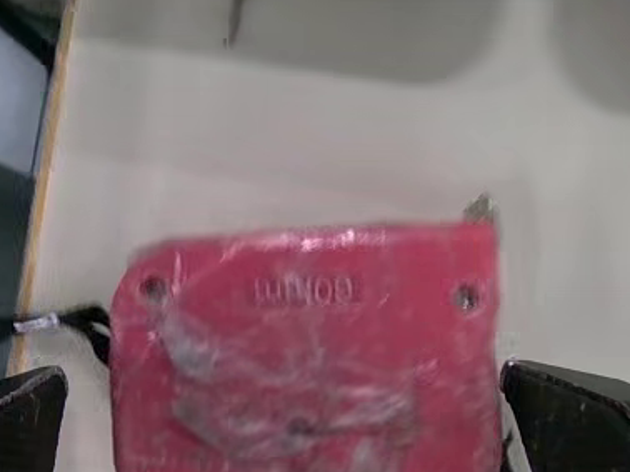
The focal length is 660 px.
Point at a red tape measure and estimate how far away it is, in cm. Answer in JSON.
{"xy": [312, 406], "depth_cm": 8.8}
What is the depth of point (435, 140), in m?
0.108
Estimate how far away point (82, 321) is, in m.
0.110
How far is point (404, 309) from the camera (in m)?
0.089
